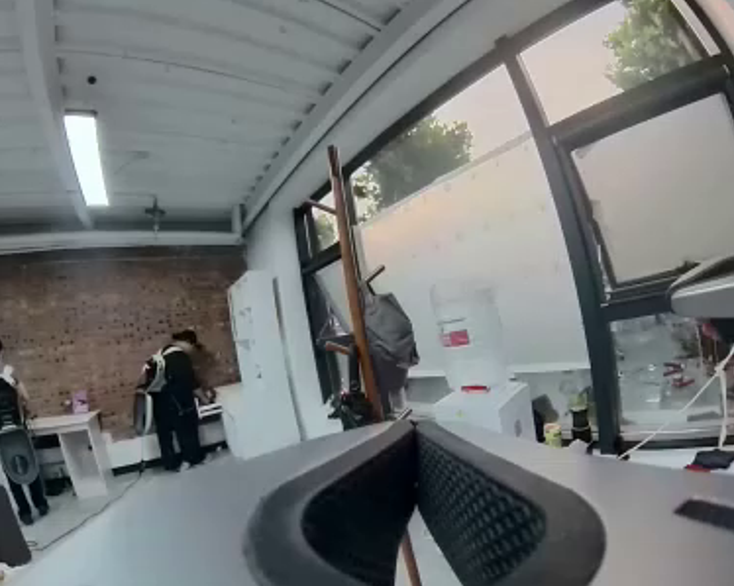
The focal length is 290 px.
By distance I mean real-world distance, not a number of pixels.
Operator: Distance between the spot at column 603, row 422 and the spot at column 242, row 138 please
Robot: The distance from the spot at column 603, row 422 to the spot at column 242, row 138 is 320 centimeters.
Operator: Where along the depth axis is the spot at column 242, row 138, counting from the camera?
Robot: The camera sees the spot at column 242, row 138 at a depth of 235 centimeters.
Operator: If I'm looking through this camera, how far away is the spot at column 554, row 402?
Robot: The estimated depth of the spot at column 554, row 402 from the camera is 142 centimeters.
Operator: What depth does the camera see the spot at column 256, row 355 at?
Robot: Looking through the camera, the spot at column 256, row 355 is about 295 centimeters away.
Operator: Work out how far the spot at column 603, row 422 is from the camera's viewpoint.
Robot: The photo places the spot at column 603, row 422 at a depth of 104 centimeters.
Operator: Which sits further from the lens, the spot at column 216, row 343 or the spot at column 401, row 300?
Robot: Checking the spot at column 401, row 300 against the spot at column 216, row 343, the farther from the camera turns out to be the spot at column 216, row 343.
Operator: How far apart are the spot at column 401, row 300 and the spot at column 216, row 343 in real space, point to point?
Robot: The 3D distance between the spot at column 401, row 300 and the spot at column 216, row 343 comes to 266 centimeters.
